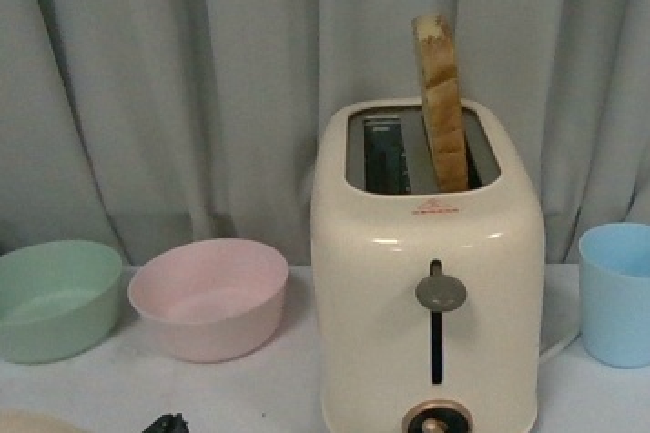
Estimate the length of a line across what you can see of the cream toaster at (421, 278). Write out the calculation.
Physical span ≈ 12.0 cm
Edges: (314, 278), (541, 278)
Span in the image = 541 - 314 = 227 px
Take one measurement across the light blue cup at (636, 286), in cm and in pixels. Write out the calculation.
Physical span ≈ 10.0 cm
Edges: (636, 224), (636, 366)
Span in the image = 366 - 224 = 142 px
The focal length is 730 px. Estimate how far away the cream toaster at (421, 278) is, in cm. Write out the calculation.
Depth = focal length × physical span / span in the image = 730 × 12.0 / 227 = 38.6 cm
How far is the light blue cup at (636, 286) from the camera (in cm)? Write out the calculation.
Depth = focal length × physical span / span in the image = 730 × 10.0 / 142 = 51.4 cm
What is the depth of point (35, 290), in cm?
58.2
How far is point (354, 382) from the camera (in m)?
0.40
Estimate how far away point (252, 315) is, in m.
0.51
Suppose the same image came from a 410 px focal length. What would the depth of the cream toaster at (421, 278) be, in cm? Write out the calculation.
Depth = focal length × physical span / span in the image = 410 × 12.0 / 227 = 21.7 cm
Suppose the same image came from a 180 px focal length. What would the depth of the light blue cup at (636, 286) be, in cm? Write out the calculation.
Depth = focal length × physical span / span in the image = 180 × 10.0 / 142 = 12.7 cm
